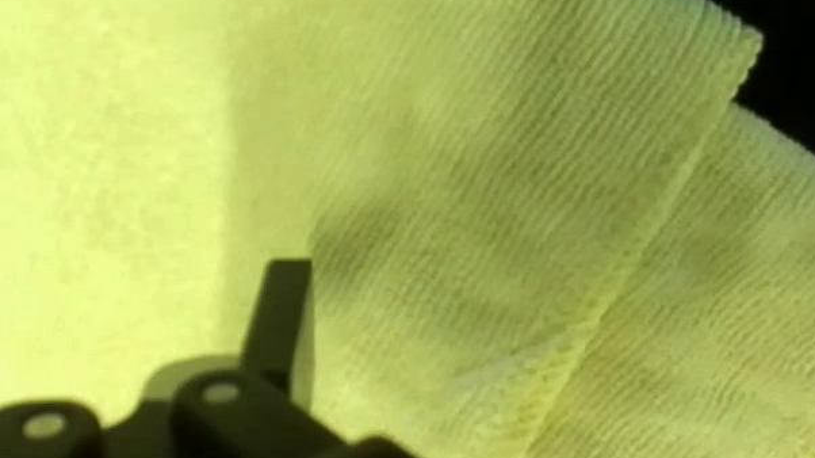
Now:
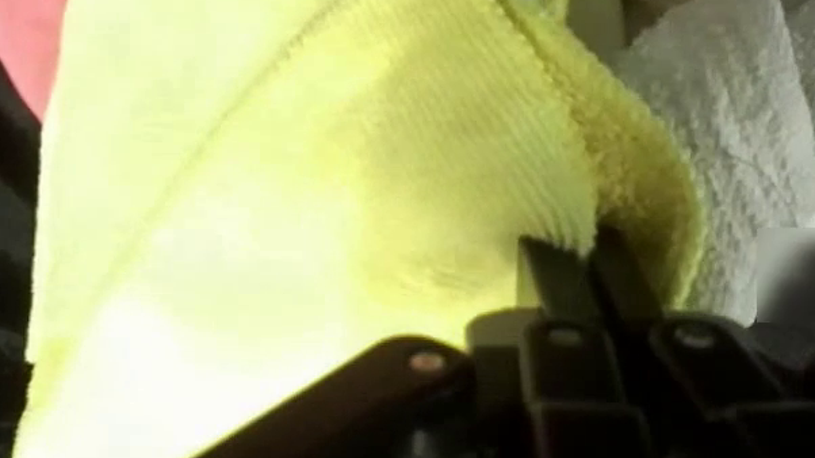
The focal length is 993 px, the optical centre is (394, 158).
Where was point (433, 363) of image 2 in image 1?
on the gripper
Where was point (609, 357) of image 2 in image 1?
on the gripper
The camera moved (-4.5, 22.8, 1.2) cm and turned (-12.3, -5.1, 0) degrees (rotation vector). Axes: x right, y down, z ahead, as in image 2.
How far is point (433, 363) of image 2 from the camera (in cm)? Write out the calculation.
In image 1: it moves with the camera, so can't triangulate
Estimated depth ≈ 11.9 cm
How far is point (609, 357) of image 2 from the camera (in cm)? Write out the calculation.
In image 1: it moves with the camera, so can't triangulate
Estimated depth ≈ 12.4 cm
